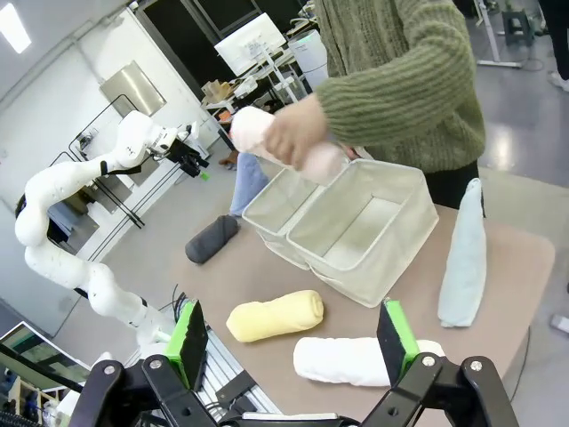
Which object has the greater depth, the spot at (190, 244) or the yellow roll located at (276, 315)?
The spot at (190, 244).
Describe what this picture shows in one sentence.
A person in a green sweater holds a pink roll over a cream divided bin on a table with several other rolled cloths, while a white robot arm stands to the left.
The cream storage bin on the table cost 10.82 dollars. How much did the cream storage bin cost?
10.82 dollars
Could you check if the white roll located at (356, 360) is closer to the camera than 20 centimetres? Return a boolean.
False
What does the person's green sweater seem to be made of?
Knitted yarn
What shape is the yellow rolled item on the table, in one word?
Cylindrical
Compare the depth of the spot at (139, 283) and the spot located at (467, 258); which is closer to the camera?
The spot located at (467, 258).
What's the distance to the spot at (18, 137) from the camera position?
299.3 centimetres.
